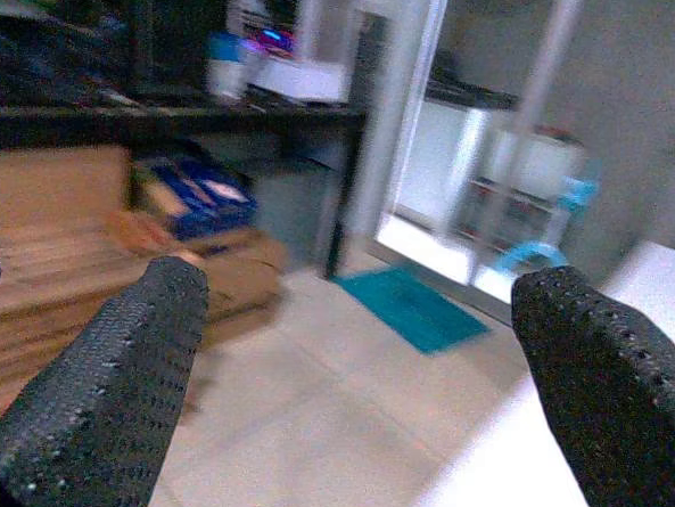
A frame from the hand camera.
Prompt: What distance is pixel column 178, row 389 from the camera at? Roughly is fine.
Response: 8 cm, roughly.

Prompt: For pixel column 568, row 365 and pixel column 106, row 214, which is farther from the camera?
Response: Pixel column 106, row 214 is further.

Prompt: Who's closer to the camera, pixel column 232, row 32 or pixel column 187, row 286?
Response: Pixel column 187, row 286 is nearer the lens.

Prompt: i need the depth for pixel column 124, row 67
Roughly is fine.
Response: Around 99 cm.

